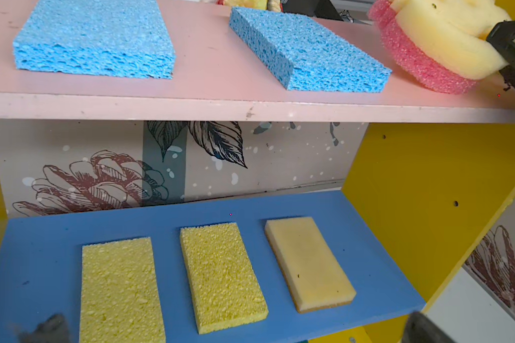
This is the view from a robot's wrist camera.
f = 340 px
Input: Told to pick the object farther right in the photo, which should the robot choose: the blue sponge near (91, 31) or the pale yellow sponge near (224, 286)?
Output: the pale yellow sponge
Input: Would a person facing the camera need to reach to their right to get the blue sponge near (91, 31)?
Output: yes
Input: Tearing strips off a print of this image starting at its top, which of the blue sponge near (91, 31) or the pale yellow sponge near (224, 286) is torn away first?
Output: the blue sponge
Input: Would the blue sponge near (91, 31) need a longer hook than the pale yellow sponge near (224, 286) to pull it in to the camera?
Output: no
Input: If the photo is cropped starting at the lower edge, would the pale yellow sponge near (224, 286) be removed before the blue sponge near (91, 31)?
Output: yes
